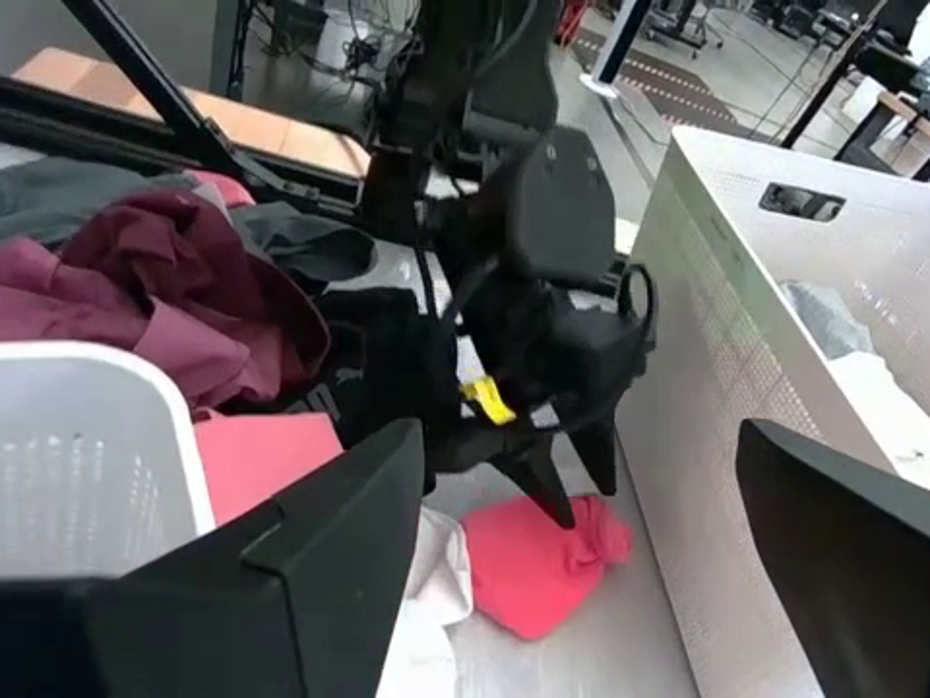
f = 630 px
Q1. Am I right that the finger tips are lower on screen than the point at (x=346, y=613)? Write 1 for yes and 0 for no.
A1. 0

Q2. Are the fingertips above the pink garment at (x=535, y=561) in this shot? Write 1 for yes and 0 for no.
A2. 1

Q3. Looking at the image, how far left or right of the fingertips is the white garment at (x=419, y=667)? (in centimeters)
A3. 6.5 centimeters to the left

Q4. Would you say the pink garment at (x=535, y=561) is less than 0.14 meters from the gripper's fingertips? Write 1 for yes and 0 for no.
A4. 0

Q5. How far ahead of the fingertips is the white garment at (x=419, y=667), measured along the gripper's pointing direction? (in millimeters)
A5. ~158 millimeters

